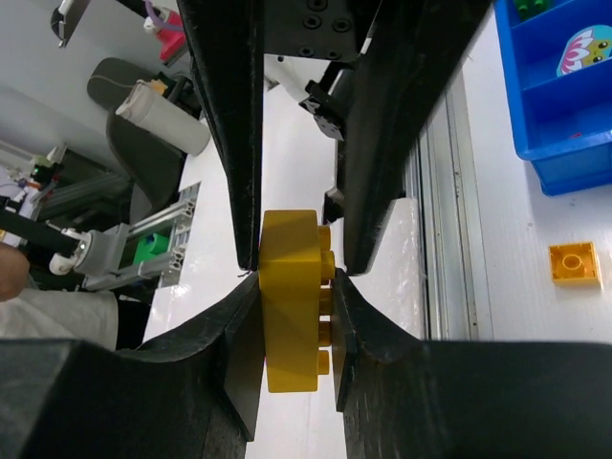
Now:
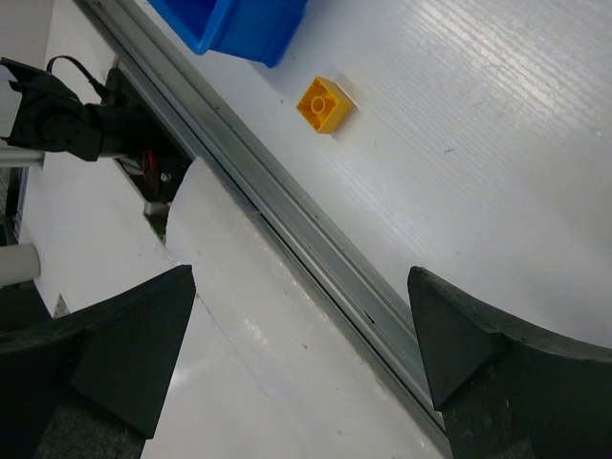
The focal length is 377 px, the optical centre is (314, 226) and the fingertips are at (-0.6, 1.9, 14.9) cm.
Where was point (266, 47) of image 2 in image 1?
[560, 181]
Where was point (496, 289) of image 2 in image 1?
out of view
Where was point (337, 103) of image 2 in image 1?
[592, 276]
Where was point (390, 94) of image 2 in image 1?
out of view
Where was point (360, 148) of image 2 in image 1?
[566, 316]
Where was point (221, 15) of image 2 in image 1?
[566, 149]
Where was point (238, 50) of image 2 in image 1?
[543, 171]
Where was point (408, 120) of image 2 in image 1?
out of view
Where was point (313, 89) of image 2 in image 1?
[578, 247]
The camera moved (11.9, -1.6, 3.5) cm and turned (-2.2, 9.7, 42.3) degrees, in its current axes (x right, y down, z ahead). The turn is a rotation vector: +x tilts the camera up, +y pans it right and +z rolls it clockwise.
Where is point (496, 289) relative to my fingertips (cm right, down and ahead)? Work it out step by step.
In image 1: out of view, so can't triangulate
Depth by eye ≈ 25.7 cm
Right of the camera ≈ 12.6 cm
Down from the camera ≈ 4.3 cm
From the fingertips = (right, down, depth) - fingertips = (12.6, 4.3, 25.7) - (-0.6, 1.9, 14.9) = (13.2, 2.4, 10.8) cm
Would the fingertips close on that exact spot? no
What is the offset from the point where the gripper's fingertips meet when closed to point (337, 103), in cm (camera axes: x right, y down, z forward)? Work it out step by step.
In image 1: (592, 276)
Lens distortion: small
Without the rotation = (592, 276) rotated by (2.2, -9.7, -42.3) degrees = (470, 98)
Disparity in x = 470 - 337 = 133 px
Pixels from centre = 470 - 314 = 156 px
Depth = (focal length · move right - pixels from centre · move ahead) / disparity = (377 · 11.9 - 156 · 3.5) / 133 = (4486.3 - 546) / 133 = 3940.3 / 133 = 29.6 cm
Right of the camera = (x - centre x) · depth / focal length = (337 - 314) · 29.6 / 377 = 1.8 cm
Down from the camera = (y - centre y) · depth / focal length = (103 - 226) · 29.6 / 377 = -9.7 cm
From the fingertips = (right, down, depth) - fingertips = (1.8, -9.7, 29.6) - (-0.6, 1.9, 14.9) = (2.4, -11.6, 14.7) cm
Would the fingertips close on that exact spot? no
